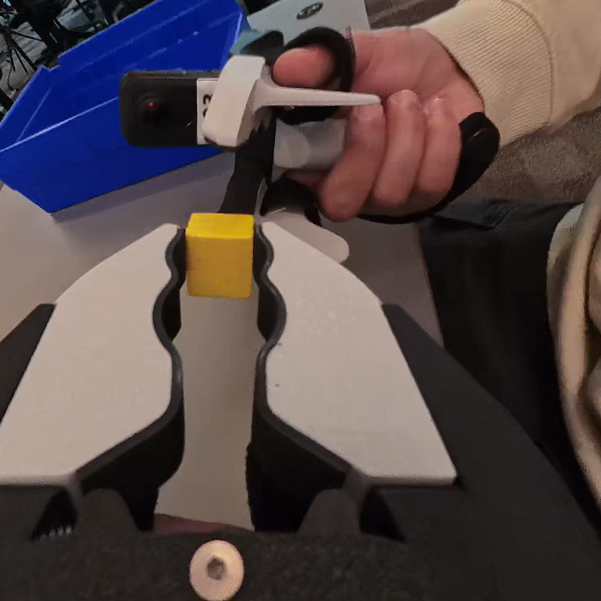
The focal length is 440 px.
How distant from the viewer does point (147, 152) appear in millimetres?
427

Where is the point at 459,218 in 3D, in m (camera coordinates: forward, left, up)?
(0.476, -0.151, 0.087)

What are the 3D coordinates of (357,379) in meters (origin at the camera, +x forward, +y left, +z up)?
(0.081, -0.008, -0.013)

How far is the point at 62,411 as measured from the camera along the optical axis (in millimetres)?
67

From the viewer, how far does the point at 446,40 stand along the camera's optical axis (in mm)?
241

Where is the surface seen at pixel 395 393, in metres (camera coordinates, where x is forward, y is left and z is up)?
(0.080, -0.014, -0.015)

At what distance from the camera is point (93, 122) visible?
0.386 m

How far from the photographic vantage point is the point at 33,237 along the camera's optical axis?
49.3cm

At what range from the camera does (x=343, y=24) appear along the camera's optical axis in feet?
1.607

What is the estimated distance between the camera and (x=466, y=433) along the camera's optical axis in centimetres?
7.6

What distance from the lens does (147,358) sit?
7.8 centimetres

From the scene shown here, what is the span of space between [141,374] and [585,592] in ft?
0.211

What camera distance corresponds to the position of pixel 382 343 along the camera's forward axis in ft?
0.293
